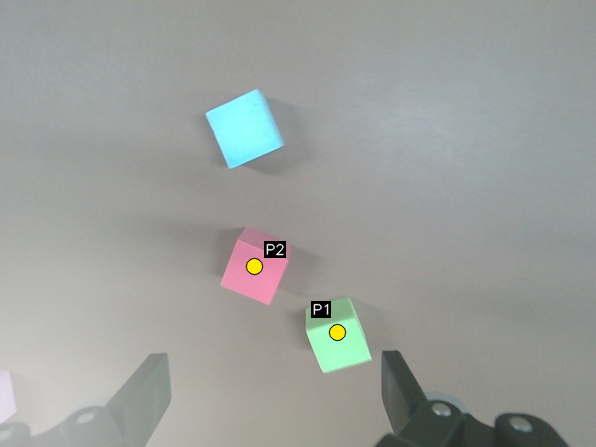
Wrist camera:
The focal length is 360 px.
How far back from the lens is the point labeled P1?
Maybe 0.41 m.
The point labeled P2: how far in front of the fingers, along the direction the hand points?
Close to 0.24 m.
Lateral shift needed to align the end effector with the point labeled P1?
For the point labeled P1: 0.06 m right.
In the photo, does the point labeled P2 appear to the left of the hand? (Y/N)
Y
